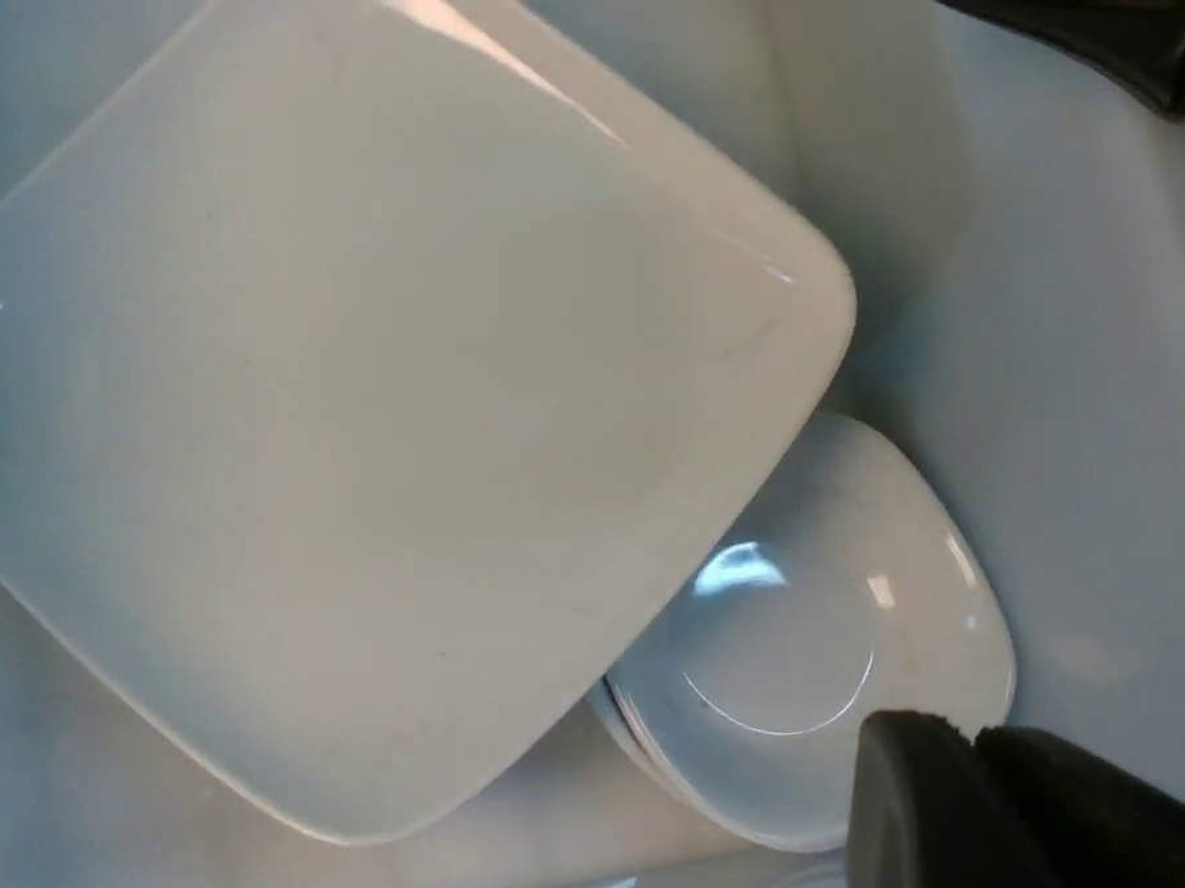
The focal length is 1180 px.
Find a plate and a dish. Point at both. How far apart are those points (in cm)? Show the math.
Plate: at (335, 393), depth ≈ 39.8 cm
Dish: at (807, 657), depth ≈ 40.0 cm
Difference across the image ≈ 18.2 cm
Depth difference = 40.0 − 39.8 = 0.2 cm
Total distance = √(difference across the image² + depth difference²) = √(18.2² + 0.2²) = 18.2 cm
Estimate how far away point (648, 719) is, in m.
0.37
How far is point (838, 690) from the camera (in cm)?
39.8
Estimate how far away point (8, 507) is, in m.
0.37
